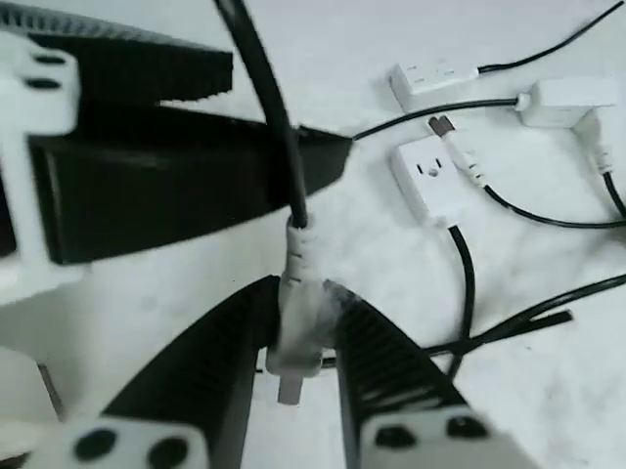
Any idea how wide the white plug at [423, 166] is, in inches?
Around 1.3 inches across.
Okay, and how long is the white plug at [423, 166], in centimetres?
Probably 5.6 centimetres.
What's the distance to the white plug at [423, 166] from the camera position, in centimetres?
25.6 centimetres, roughly.
